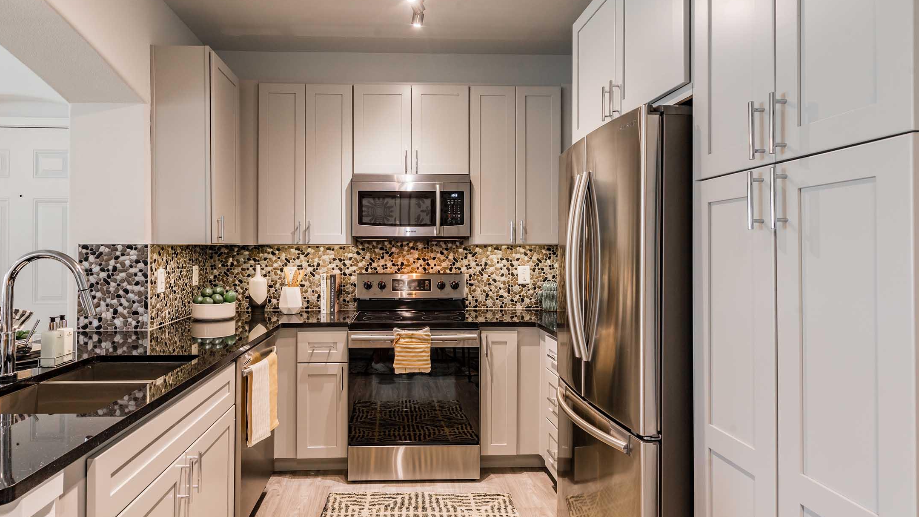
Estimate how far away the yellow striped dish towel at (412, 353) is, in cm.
305.5
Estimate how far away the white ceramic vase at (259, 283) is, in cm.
357.2
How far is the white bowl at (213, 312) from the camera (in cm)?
295.9
